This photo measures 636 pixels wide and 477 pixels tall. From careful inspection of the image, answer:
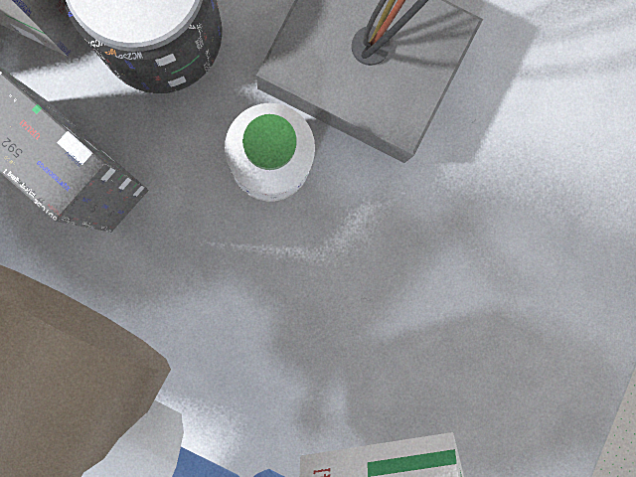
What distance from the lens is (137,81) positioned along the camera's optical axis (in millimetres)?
639

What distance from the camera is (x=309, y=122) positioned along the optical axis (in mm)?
686

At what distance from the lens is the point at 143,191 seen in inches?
26.14

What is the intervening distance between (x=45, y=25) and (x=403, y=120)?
0.222m

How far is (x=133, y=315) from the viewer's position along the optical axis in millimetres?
678

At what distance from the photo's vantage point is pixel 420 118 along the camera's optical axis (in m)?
0.636

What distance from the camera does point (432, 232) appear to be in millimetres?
688

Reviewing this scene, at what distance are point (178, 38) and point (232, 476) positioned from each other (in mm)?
239

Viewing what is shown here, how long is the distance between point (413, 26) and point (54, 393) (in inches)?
13.62

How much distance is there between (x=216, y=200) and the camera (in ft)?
2.238

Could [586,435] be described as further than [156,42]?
Yes

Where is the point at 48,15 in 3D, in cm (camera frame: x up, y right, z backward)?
(13.1, -15.8, -60.2)

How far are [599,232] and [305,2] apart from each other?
247 millimetres

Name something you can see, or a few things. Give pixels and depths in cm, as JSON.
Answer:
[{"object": "box", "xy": [33, 144], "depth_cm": 50.4}, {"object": "bottle", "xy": [269, 151], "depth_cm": 57.1}]

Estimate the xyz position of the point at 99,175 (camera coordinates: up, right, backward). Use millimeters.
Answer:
(31, -109, -512)

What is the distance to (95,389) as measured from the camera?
40.5 centimetres
